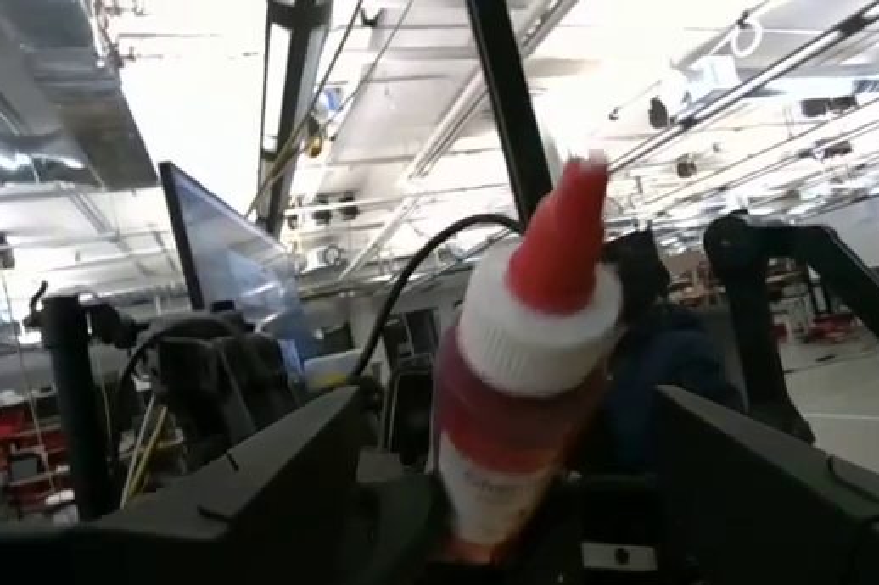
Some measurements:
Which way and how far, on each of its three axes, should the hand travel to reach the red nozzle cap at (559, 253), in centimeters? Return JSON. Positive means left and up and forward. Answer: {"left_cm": -0.5, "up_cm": 3.5, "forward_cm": -1.6}
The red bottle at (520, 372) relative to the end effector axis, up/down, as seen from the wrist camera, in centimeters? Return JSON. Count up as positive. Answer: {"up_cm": 1.5}
